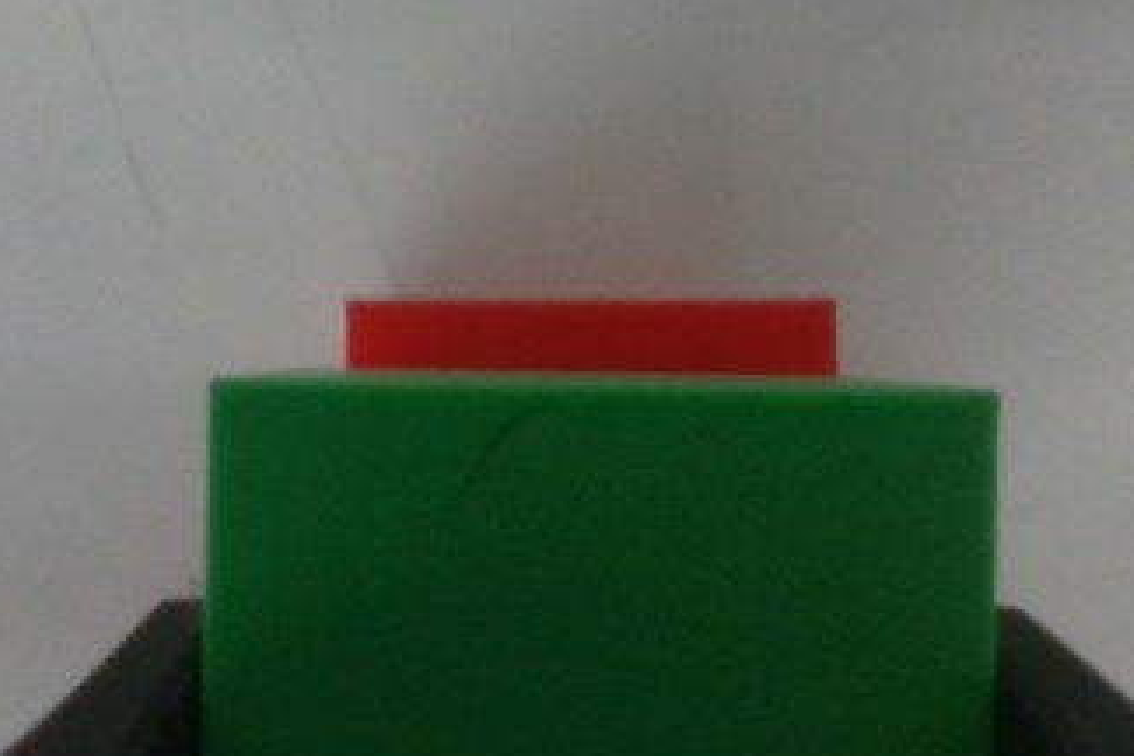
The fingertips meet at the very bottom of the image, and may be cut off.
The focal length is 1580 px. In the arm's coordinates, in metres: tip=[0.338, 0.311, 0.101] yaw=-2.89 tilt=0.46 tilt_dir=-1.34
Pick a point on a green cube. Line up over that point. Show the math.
Green cube: pixel (600, 652)
Where the gripper would land: (575, 736)
Gap right in the picture ≈ 0.001 m
Gap up in the picture ≈ 0.007 m
Picture right, in the arm's axes = (cos(yaw), sin(yaw)) = (cos(-2.89), sin(-2.89)) = (-0.969, -0.249)
Picture up, in the arm's axes = (-sin(yaw), cos(yaw)) = (0.249, -0.969)
Move = gap right * picture right + gap up * picture up = 0.001 * (-0.969, -0.249) + 0.007 * (0.249, -0.969) = (0.001, -0.007) m
Goal = tip + move = (0.338, 0.311) + (0.001, -0.007) = (0.339, 0.304) m
Length of the move = sqrt(0.001^2 + (-0.007)^2) = 0.007 m
Lined up already (within 0.02 m)? 0.007 < 0.02, so yes
